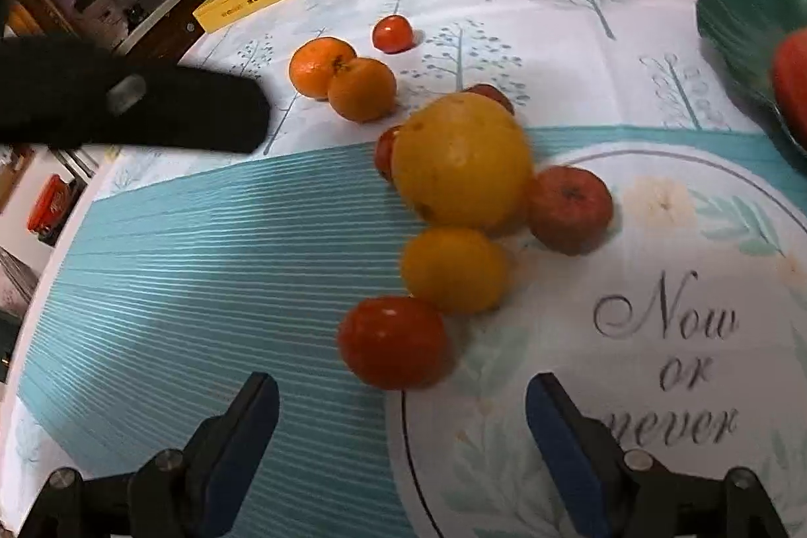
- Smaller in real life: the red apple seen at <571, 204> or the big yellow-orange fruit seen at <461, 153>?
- The red apple
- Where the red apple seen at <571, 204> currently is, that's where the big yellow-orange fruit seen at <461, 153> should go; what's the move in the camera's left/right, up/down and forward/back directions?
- 0.038 meters to the right; 0.016 meters down; 0.002 meters back
